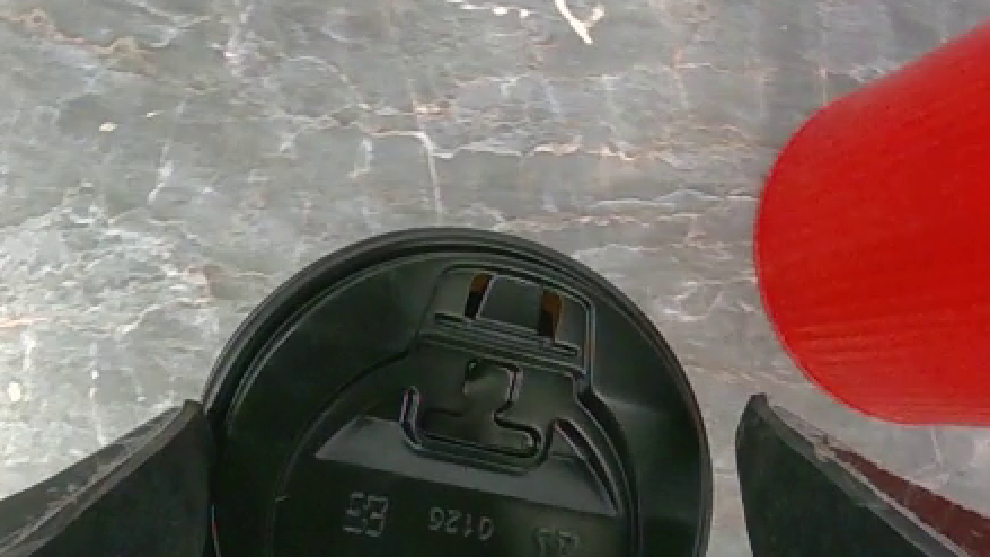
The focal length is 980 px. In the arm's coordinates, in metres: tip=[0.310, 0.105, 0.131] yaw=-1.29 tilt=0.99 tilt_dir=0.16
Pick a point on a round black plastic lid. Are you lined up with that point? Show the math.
Round black plastic lid: pixel (458, 476)
Where the gripper would land if lowered vertically: (473, 425)
Gap right in the picture ≈ -0.002 m
Gap up in the picture ≈ -0.008 m
Picture right, in the arm's axes = (cos(yaw), sin(yaw)) = (cos(-1.29), sin(-1.29)) = (0.277, -0.961)
Picture up, in the arm's axes = (-sin(yaw), cos(yaw)) = (0.961, 0.277)
Move = gap right · picture right + gap up · picture up = -0.002 · (0.277, -0.961) + (-0.008) · (0.961, 0.277) = (-0.008, 0.000) m
Goal = tip + move = (0.310, 0.105) + (-0.008, 0.000) = (0.302, 0.105) m
Length of the move = √((-0.008)² + 0.000²) = 0.008 m
Lined up (within 0.02 m)? 0.008 < 0.02, so yes
